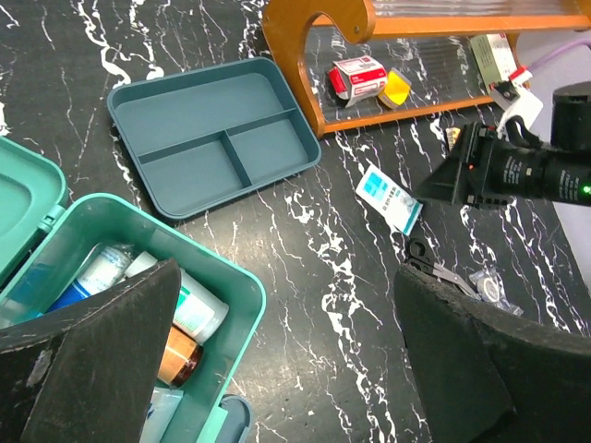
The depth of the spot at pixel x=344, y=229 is 47.8 cm.
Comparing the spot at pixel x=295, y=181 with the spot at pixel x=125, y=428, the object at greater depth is the spot at pixel x=295, y=181.
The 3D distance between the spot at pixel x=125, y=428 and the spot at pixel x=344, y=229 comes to 39.7 cm.
